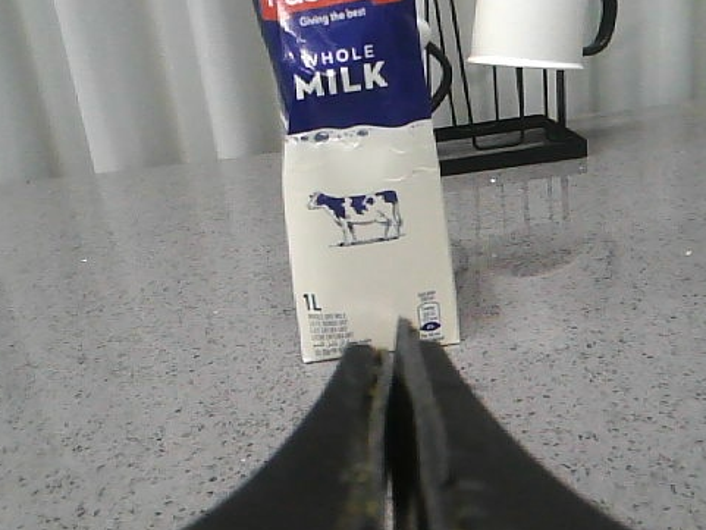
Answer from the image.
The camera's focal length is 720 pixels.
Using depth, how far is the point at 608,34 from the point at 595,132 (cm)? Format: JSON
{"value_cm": 11.1}
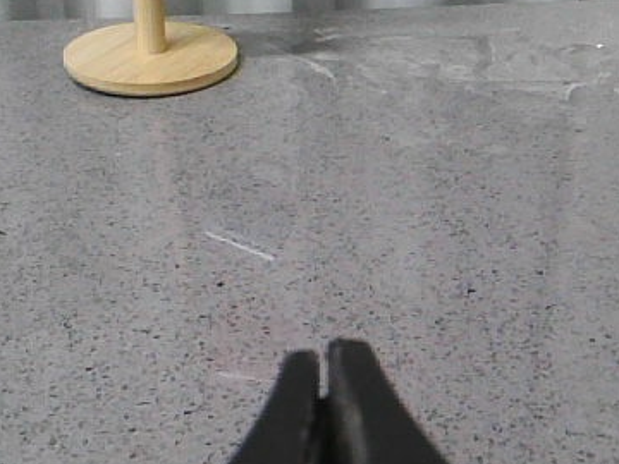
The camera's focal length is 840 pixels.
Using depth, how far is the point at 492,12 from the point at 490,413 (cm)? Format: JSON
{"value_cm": 50.5}
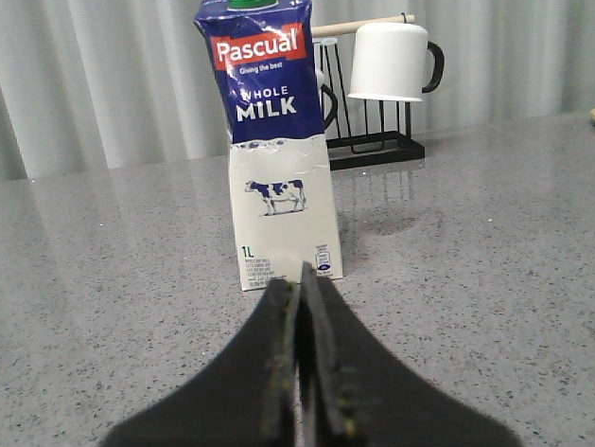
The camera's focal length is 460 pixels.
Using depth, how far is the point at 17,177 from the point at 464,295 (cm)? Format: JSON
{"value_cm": 75.2}
